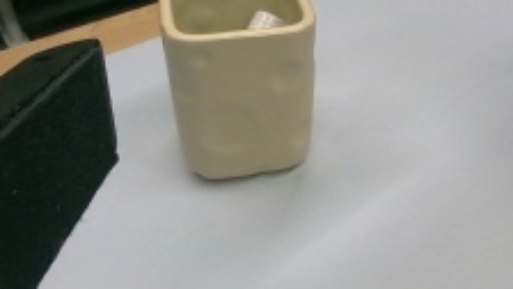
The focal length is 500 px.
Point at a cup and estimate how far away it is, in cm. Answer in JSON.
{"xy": [239, 88], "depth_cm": 27.1}
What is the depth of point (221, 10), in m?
0.325
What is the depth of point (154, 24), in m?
0.513
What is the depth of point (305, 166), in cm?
33.0
